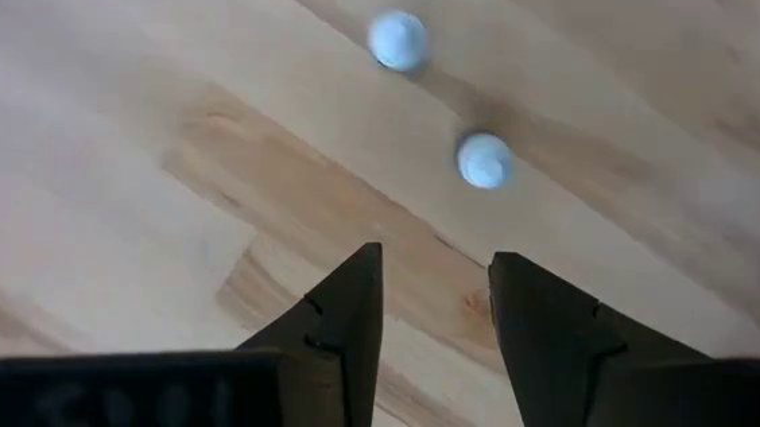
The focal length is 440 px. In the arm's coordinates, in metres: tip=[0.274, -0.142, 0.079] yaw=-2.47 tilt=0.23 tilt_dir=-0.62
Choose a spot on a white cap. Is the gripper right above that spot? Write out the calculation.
White cap: at (484, 158)
Where the gripper would land: (439, 211)
Offset right in the picture ≈ 0.013 m
Offset up in the picture ≈ 0.024 m
Picture right, in the arm's axes = (cos(yaw), sin(yaw)) = (cos(-2.47), sin(-2.47)) = (-0.783, -0.622)
Picture up, in the arm's axes = (-sin(yaw), cos(yaw)) = (0.622, -0.783)
Move = offset right × picture right + offset up × picture up = 0.013 × (-0.783, -0.622) + 0.024 × (0.622, -0.783) = (0.005, -0.027) m
Target = tip + move = (0.274, -0.142) + (0.005, -0.027) = (0.279, -0.169) m
Length of the move = √(0.005² + (-0.027)²) = 0.027 m
Lined up (within 0.02 m)? 0.027 ≥ 0.02, so no
